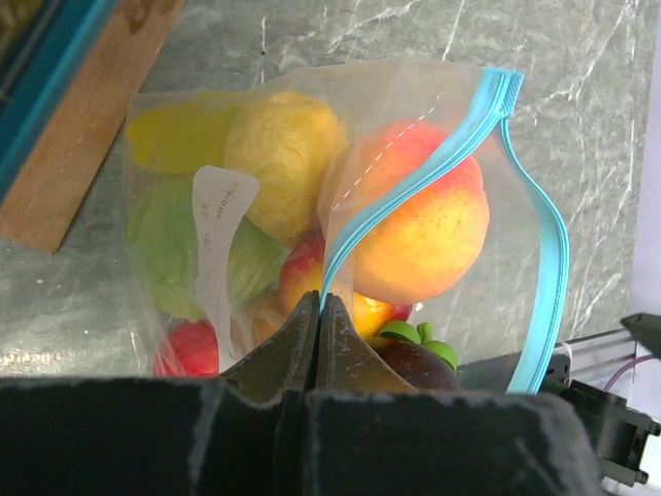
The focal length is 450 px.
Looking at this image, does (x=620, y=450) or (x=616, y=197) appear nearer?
(x=620, y=450)

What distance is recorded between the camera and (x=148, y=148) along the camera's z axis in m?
0.300

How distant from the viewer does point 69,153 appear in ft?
0.927

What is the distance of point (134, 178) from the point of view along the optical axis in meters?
0.304

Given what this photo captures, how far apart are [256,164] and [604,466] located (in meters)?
0.438

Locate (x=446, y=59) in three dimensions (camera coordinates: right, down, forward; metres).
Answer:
(0.116, -0.187, 0.439)

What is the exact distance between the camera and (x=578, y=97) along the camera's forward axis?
55.1cm

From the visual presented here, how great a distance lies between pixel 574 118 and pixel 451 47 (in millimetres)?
221

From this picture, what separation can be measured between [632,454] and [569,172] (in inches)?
12.95

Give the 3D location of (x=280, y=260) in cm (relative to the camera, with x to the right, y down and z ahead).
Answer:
(-2.2, 0.6, 20.1)

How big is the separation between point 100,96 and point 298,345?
26.4 centimetres

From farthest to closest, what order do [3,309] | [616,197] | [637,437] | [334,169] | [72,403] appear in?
1. [616,197]
2. [637,437]
3. [3,309]
4. [334,169]
5. [72,403]

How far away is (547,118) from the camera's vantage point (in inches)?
20.67

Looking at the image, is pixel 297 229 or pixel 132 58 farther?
pixel 132 58

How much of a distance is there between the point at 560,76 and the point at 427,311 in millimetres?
333

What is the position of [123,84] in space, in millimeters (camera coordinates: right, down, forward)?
(-135, -107, 293)

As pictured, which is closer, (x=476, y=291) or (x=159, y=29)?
(x=159, y=29)

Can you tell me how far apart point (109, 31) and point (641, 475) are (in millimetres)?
562

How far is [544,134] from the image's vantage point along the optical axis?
52.5 centimetres

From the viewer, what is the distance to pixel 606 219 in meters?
0.614

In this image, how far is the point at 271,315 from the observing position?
0.663ft

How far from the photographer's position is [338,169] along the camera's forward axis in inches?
7.16

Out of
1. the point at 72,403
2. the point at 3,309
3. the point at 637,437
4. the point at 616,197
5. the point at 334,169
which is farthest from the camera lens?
the point at 616,197
